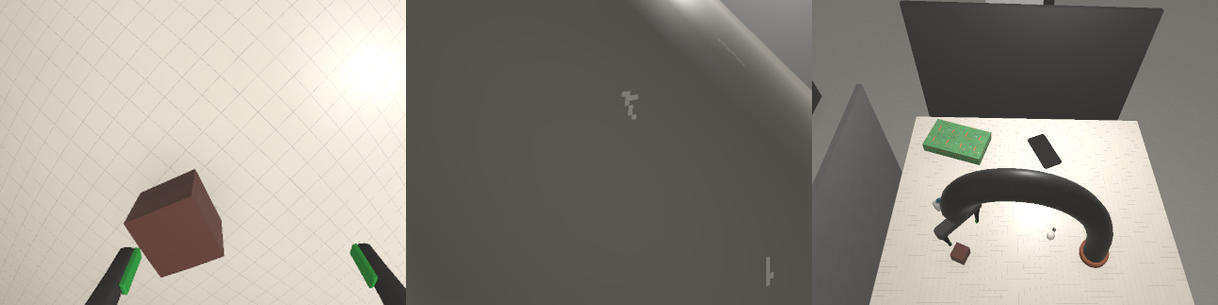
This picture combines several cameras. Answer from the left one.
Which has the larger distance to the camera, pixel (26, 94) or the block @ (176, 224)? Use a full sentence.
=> Measured from the camera, the farther of pixel (26, 94) and the block @ (176, 224) is pixel (26, 94).
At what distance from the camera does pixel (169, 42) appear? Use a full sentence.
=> The range from the camera to pixel (169, 42) is 159 mm.
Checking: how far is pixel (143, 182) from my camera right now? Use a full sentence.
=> Pixel (143, 182) sits 184 mm from the camera.
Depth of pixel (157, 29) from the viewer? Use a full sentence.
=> The range from the camera to pixel (157, 29) is 156 mm.
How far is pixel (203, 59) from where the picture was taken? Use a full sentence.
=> The distance between the lens and pixel (203, 59) is 161 mm.
